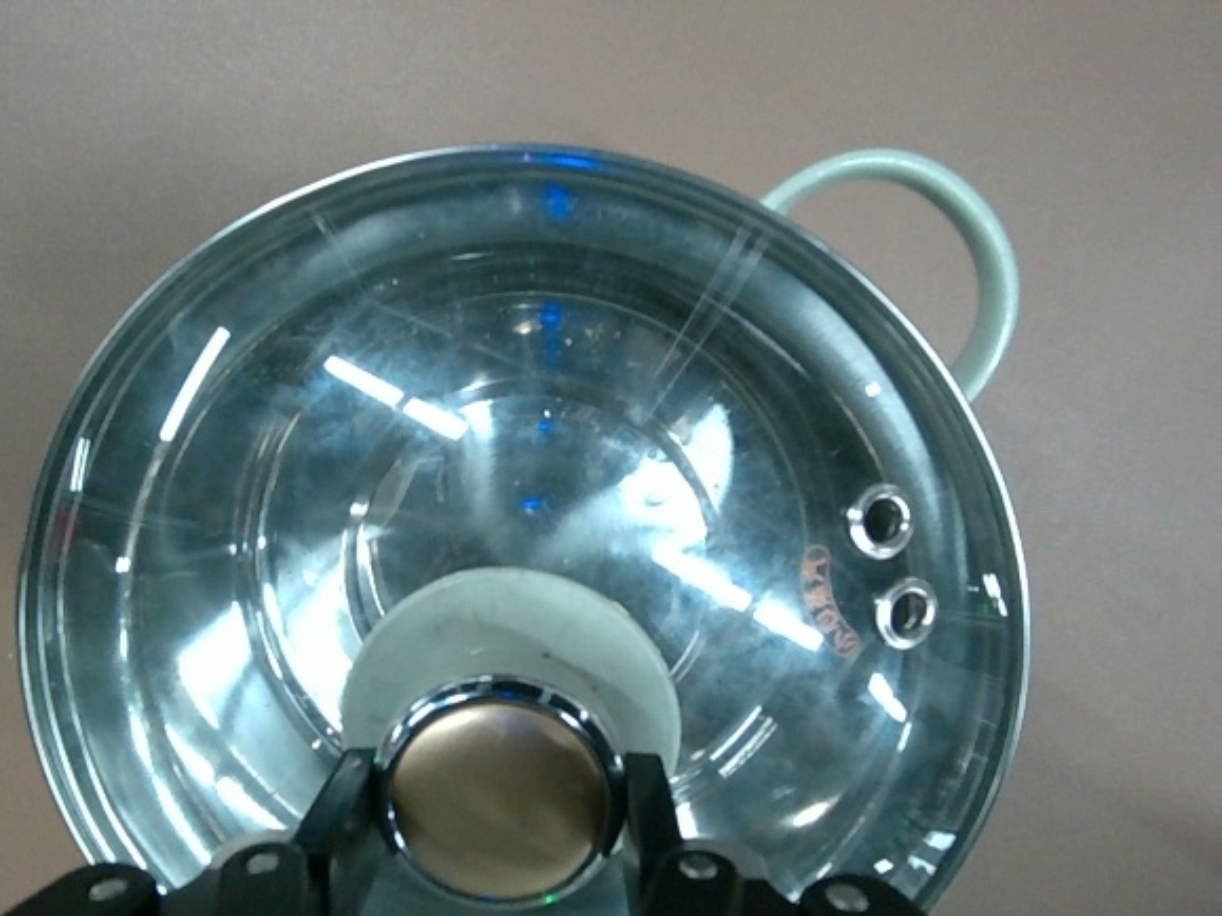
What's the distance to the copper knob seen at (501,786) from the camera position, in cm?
About 15.0 centimetres
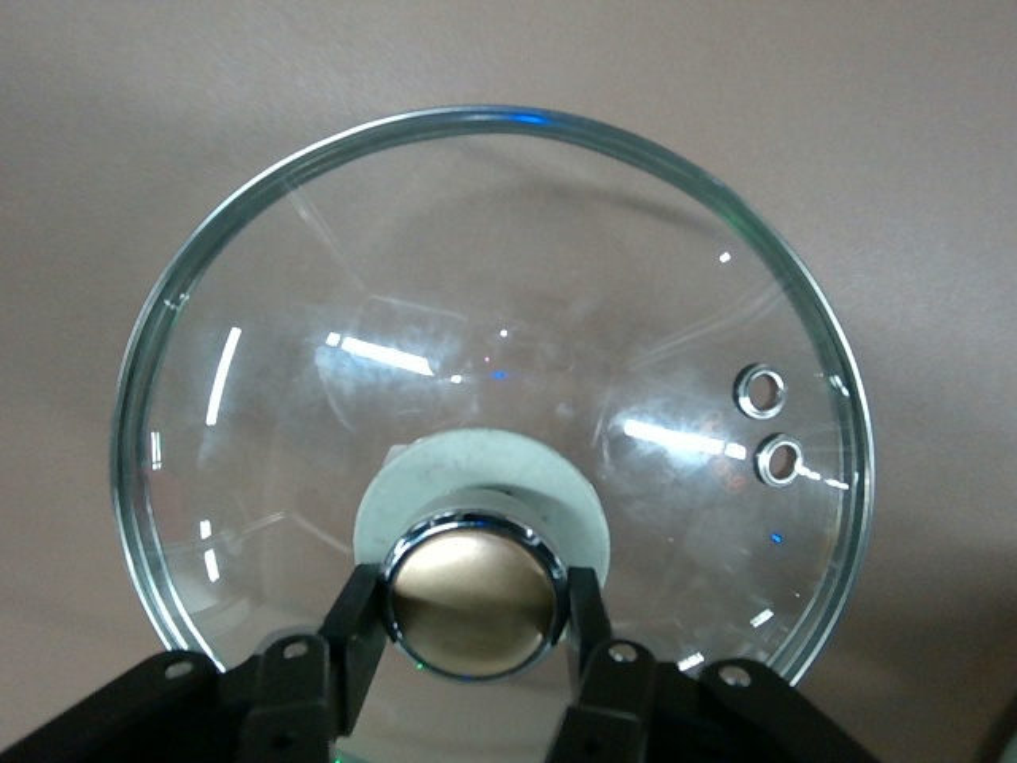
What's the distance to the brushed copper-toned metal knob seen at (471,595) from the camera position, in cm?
About 14.4 centimetres
